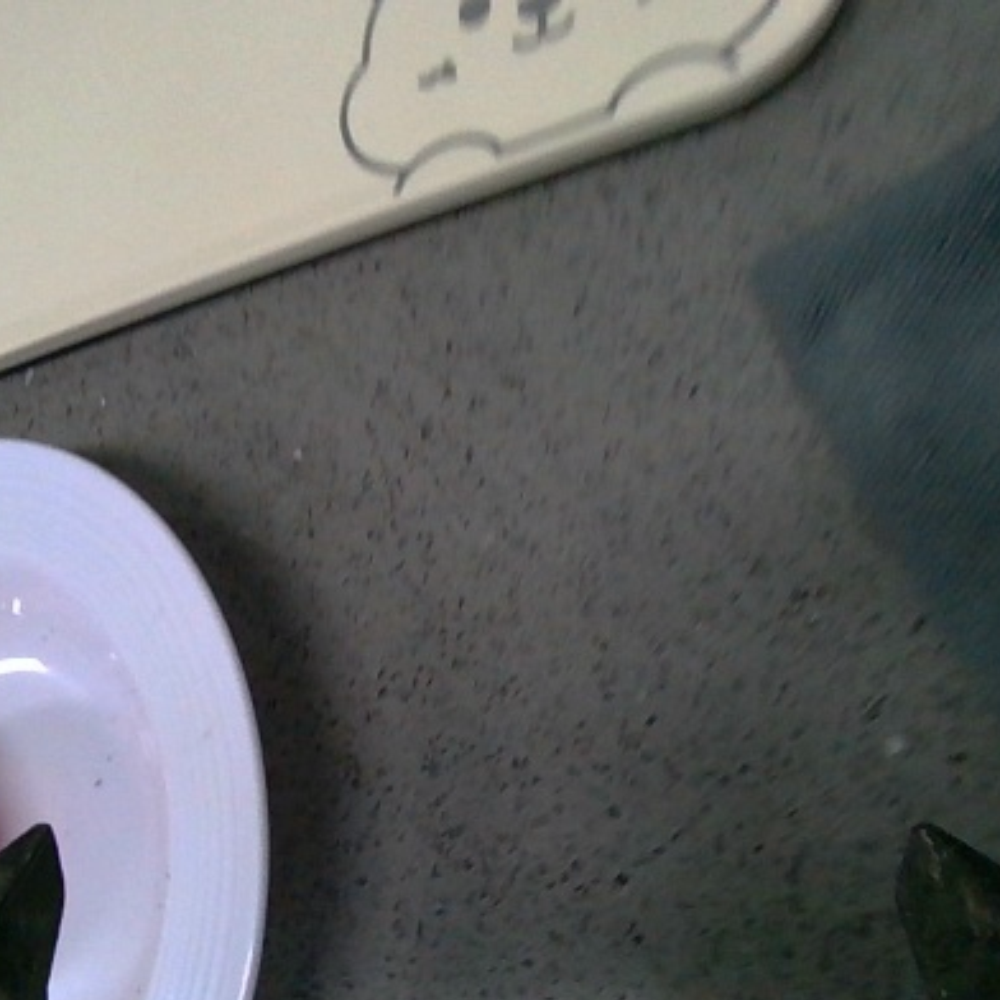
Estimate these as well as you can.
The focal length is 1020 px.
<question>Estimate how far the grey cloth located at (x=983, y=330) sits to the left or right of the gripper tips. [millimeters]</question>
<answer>right 100 millimeters</answer>
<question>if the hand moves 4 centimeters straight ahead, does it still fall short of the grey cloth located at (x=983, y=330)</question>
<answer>yes</answer>
